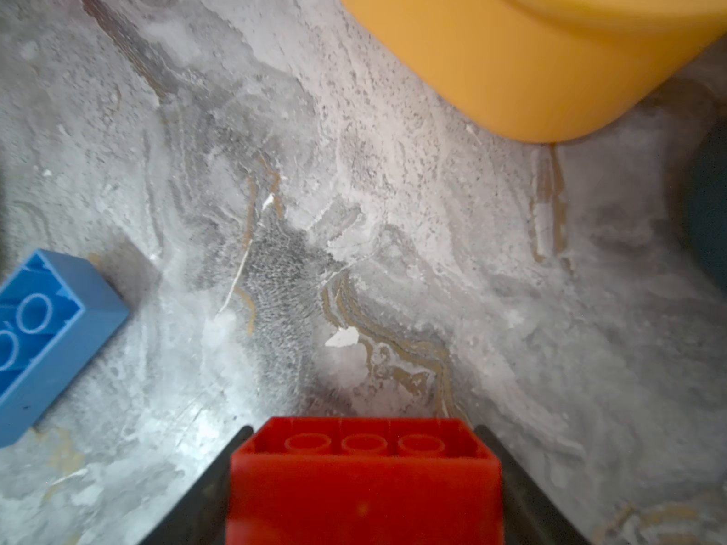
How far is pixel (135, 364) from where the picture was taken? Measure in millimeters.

The camera is 123 mm from pixel (135, 364).

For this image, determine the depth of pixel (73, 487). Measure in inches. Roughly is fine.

Roughly 5 in from the viewpoint.

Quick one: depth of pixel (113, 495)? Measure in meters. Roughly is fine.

I'd estimate 0.12 m.

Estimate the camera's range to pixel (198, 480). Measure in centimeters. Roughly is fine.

Somewhere near 7 cm.

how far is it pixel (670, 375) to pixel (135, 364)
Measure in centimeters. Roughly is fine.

Around 19 cm, point to point.

